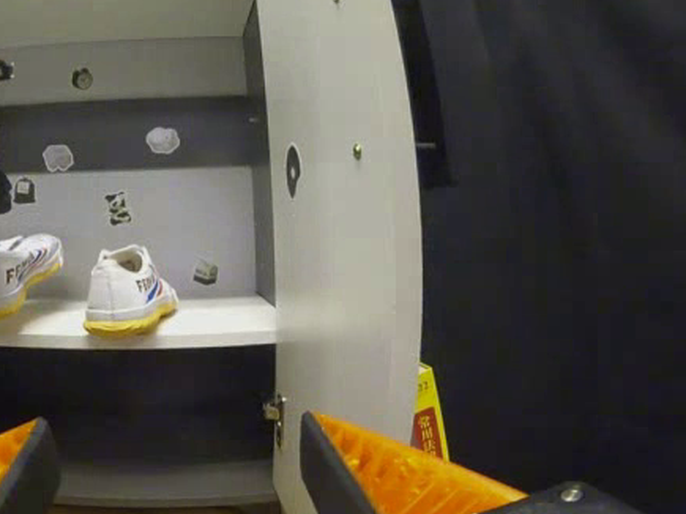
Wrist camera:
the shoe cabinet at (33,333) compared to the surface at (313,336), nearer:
the surface at (313,336)
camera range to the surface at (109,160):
685 mm
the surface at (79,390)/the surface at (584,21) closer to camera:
the surface at (79,390)
